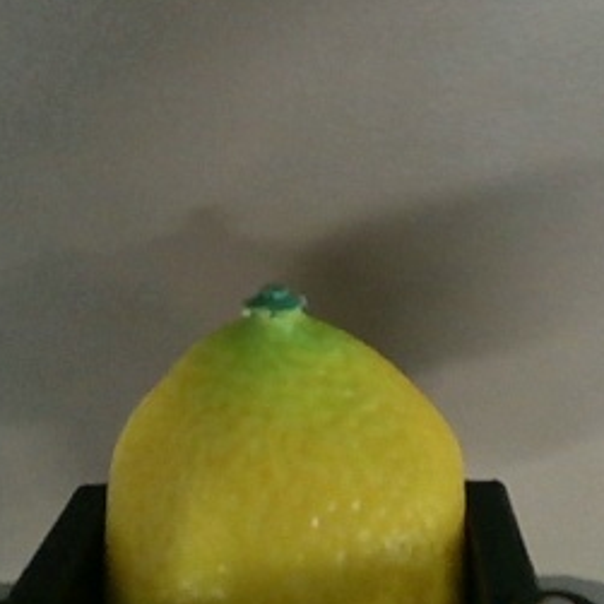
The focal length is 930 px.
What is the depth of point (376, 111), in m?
0.164
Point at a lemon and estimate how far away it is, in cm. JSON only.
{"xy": [285, 494], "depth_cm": 12.2}
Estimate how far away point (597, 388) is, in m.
0.206
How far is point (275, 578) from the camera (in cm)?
11.8
